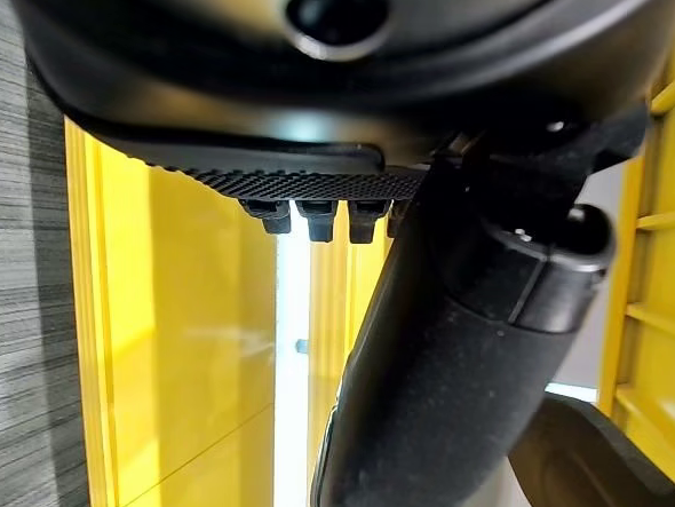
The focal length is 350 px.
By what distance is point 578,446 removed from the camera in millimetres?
71

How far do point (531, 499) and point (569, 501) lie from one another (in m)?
0.01

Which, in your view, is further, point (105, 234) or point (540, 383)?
point (105, 234)

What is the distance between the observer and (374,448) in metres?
0.07

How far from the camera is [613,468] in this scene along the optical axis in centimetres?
6.5

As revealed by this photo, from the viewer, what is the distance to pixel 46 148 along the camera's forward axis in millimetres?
615

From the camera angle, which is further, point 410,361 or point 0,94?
point 0,94

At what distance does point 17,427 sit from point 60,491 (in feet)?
0.50

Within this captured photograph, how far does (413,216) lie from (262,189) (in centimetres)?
5.1

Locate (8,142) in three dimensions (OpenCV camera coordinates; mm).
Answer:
(-525, -177, 573)

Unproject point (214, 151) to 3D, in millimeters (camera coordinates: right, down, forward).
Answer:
(-21, -18, 62)

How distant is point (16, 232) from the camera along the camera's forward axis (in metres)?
0.58

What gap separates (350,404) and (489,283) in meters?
0.04

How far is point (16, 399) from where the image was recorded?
0.58 metres

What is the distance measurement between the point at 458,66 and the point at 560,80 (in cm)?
1.4

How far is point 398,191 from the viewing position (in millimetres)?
101

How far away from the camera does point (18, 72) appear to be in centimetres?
57.8

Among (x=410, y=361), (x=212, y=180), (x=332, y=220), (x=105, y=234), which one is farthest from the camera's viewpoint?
(x=105, y=234)

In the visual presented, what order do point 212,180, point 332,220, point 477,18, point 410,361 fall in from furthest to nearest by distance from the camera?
point 332,220 > point 212,180 > point 410,361 > point 477,18

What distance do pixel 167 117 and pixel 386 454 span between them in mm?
76

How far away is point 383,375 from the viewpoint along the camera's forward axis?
0.224 feet

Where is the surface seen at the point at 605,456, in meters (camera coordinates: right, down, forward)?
(0.055, 0.041, 0.067)

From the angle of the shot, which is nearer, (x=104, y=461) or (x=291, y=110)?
(x=291, y=110)
